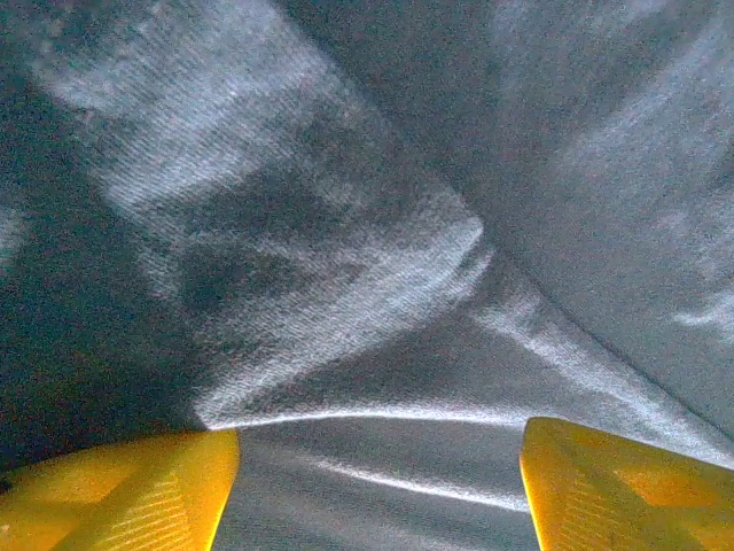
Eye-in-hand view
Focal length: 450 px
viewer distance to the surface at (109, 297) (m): 0.070
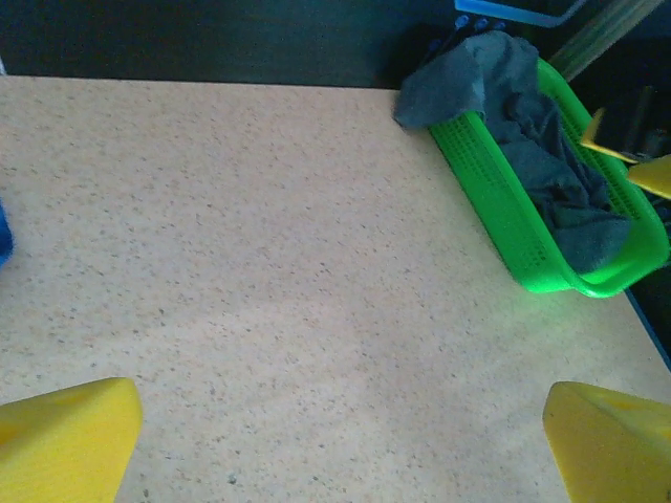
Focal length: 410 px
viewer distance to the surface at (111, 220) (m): 0.376
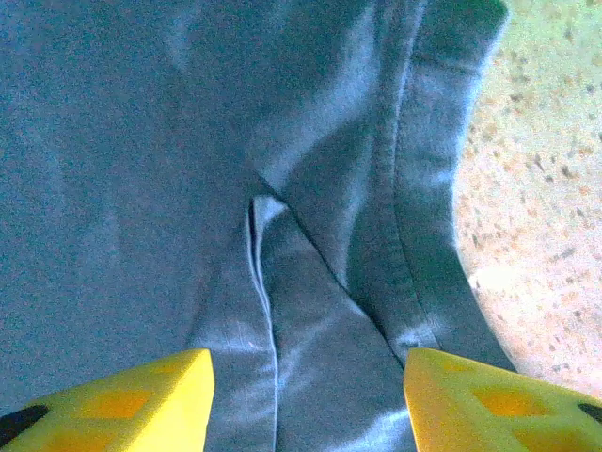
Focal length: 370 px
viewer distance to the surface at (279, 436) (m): 0.173
